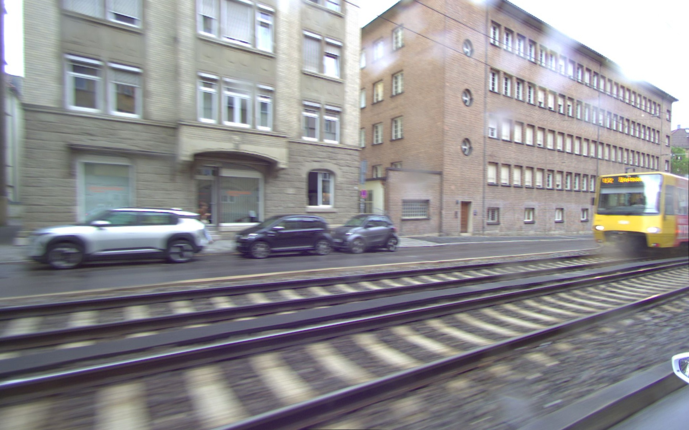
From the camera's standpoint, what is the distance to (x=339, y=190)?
19194 millimetres

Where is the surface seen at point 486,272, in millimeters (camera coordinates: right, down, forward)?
(3987, 1511, 10131)

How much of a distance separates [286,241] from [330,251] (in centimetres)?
212

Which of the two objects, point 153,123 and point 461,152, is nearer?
point 153,123

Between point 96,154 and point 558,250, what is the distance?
62.5ft

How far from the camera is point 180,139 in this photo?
13.8 metres

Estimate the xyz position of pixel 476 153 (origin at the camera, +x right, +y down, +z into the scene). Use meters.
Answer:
(9.43, -4.50, 25.73)

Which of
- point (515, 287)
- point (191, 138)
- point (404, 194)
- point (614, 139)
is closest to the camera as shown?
point (515, 287)

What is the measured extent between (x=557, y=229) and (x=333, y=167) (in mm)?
24841

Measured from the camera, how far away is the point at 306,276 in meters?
8.12

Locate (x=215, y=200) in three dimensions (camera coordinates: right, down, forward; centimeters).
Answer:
(-583, -73, 1568)

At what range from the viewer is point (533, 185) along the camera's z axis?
3008 centimetres

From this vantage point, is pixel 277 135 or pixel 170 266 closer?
pixel 170 266

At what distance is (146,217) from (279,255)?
409 centimetres

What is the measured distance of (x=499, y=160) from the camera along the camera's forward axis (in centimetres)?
2733

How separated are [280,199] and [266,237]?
550 cm

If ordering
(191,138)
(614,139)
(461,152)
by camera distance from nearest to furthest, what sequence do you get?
(191,138)
(461,152)
(614,139)

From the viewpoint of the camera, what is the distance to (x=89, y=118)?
508 inches

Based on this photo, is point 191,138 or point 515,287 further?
point 191,138

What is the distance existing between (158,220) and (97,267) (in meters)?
1.83

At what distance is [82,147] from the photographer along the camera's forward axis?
12837mm

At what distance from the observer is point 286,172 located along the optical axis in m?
17.4

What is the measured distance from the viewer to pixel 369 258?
1182 centimetres
